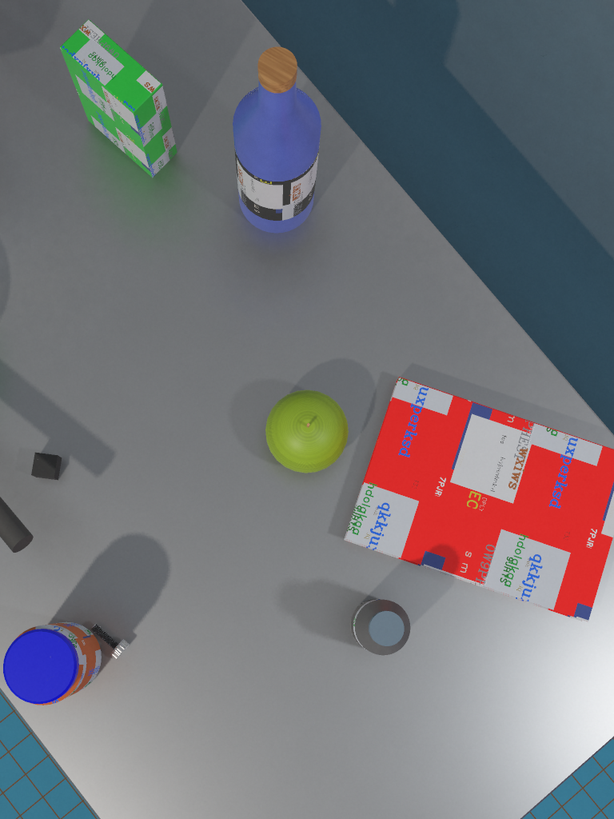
In camera coordinates, point [558, 601] has a depth of 1109 millimeters.
From where the picture was taken, the box at [121, 97] is about 1026 millimeters away.
The vector from point [437, 164] to the cube at [46, 465] has a length of 795 millimeters.
The estimated depth of the bolt at [111, 641] from the camera is 1103 millimeters.
Straight-line distance, the box at [121, 97] to point [558, 601]: 613 millimeters.
Point [277, 184] has a depth from the camera of 1040 millimeters.
The distance of the bolt at [111, 641] from the jar at [51, 662] is about 124 millimeters.
From the look of it, the cube at [46, 465] is 1117 millimeters from the camera.
